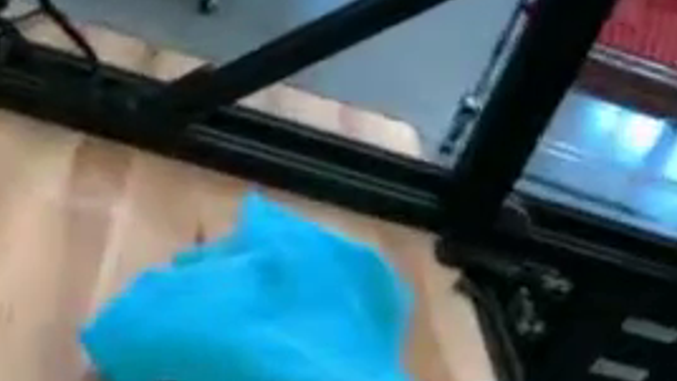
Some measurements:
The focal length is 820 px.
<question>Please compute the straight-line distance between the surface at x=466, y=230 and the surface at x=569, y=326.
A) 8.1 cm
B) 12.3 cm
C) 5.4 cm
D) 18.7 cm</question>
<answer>B</answer>
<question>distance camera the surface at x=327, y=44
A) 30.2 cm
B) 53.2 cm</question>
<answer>B</answer>
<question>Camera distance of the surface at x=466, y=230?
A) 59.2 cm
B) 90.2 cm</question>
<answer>A</answer>
